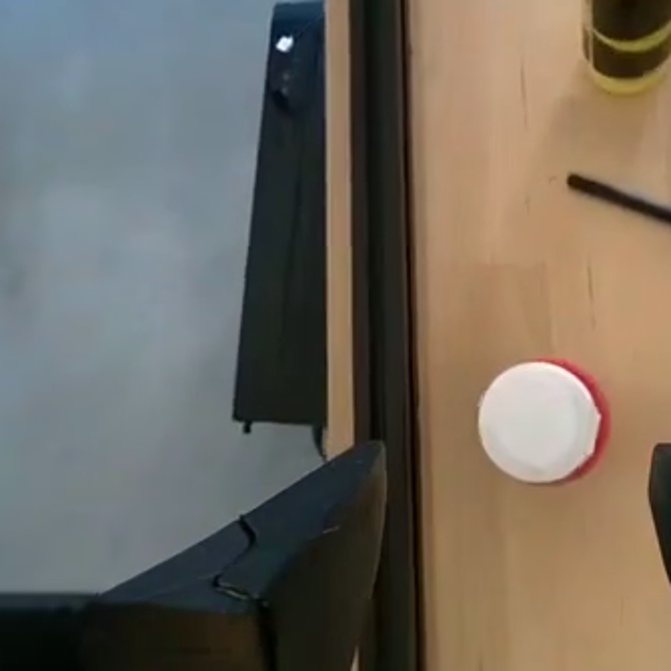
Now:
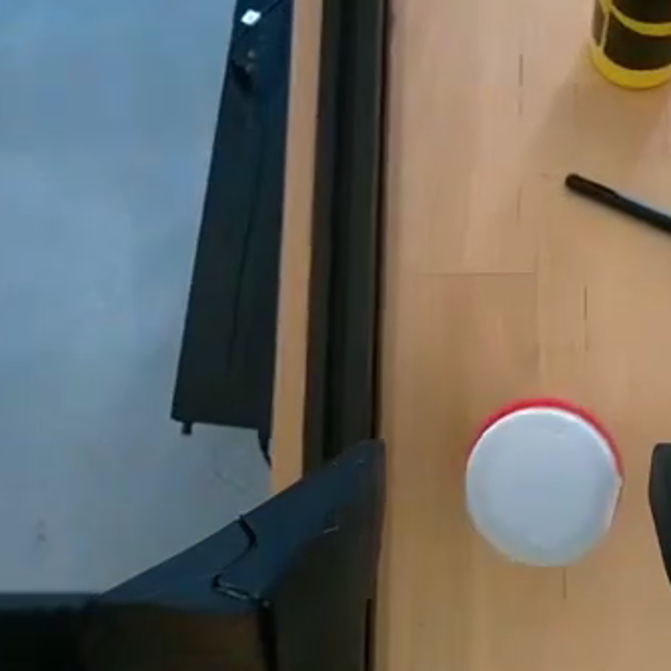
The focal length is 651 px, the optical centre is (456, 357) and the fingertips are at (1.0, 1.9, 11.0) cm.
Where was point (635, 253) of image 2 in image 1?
[631, 239]
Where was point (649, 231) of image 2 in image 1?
[642, 219]
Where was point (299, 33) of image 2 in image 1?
[331, 58]
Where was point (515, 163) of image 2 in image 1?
[523, 168]
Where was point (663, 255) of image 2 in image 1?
[656, 239]
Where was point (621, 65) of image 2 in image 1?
[610, 75]
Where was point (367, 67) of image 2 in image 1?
[390, 95]
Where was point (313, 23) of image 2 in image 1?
[343, 53]
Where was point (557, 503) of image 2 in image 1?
[548, 429]
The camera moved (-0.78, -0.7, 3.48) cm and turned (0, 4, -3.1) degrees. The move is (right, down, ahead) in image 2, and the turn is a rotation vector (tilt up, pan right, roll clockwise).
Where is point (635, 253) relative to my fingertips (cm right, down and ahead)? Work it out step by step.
Same point in image 1: (631, 239)
Lens distortion: small
Without the rotation = (631, 239) rotated by (0, -4, 3.1) degrees = (589, 249)
Parallax in x = 589 - 635 = -46 px
Pixels from centre = 589 - 456 = 133 px
Depth = (focal length · move right - pixels from centre · move ahead) / parallax = (651 · (-0.78) - 133 · 3.48) / (-46) = (-507.78 - 462.84) / (-46) = -970.62 / (-46) = 21.1 cm
Right of the camera = (x - centre x) · depth / focal length = (635 - 456) · 21.1 / 651 = 5.8 cm
Down from the camera = (y - centre y) · depth / focal length = (253 - 357) · 21.1 / 651 = -3.4 cm
Offset = (right, down, depth) - fingertips = (5.8, -3.4, 21.1) - (1.0, 1.9, 11.0) = (4.8, -5.3, 10.1) cm
Would closing now pinch that exact spot? no
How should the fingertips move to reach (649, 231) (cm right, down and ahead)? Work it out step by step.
Same point in image 1: (642, 219)
Lens distortion: small
Without the rotation = (642, 219) rotated by (0, -4, 3.1) degrees = (601, 230)
Parallax in x = 601 - 649 = -48 px
Pixels from centre = 601 - 456 = 145 px
Depth = (focal length · move right - pixels from centre · move ahead) / parallax = (651 · (-0.78) - 145 · 3.48) / (-48) = (-507.78 - 504.6) / (-48) = -1012.38 / (-48) = 21.1 cm
Right of the camera = (x - centre x) · depth / focal length = (649 - 456) · 21.1 / 651 = 6.3 cm
Down from the camera = (y - centre y) · depth / focal length = (231 - 357) · 21.1 / 651 = -4.1 cm
Offset = (right, down, depth) - fingertips = (6.3, -4.1, 21.1) - (1.0, 1.9, 11.0) = (5.3, -6.0, 10.1) cm
Would closing now pinch that exact spot? no
